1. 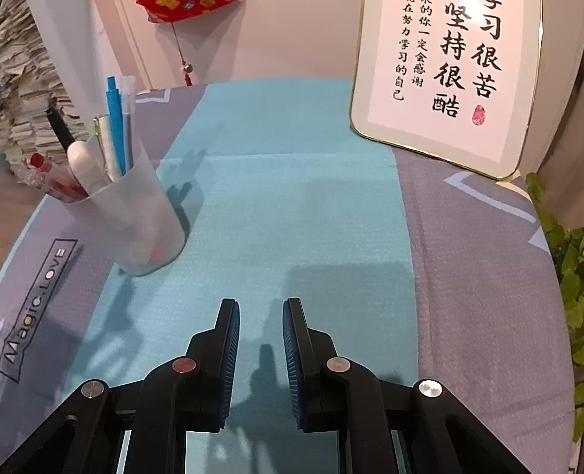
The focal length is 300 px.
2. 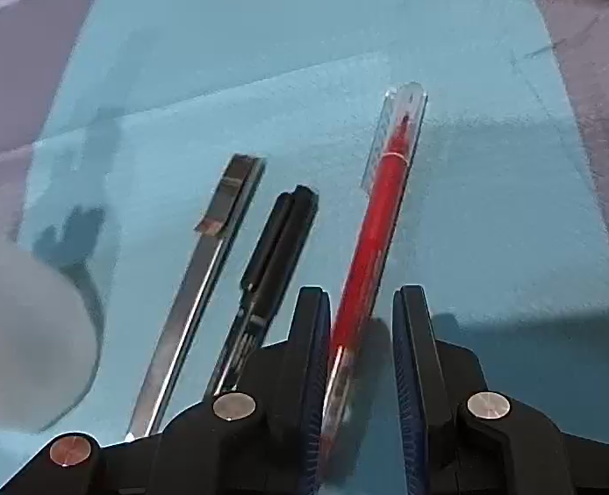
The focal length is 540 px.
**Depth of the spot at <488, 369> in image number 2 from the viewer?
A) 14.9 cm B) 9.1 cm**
A)

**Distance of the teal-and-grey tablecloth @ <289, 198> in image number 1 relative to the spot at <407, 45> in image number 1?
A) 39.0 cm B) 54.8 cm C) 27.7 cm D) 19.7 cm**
D)

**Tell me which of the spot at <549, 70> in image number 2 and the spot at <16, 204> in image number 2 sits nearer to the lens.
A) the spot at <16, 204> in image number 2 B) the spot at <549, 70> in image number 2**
B)

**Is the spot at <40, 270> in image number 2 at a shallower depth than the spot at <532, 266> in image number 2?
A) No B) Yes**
A)

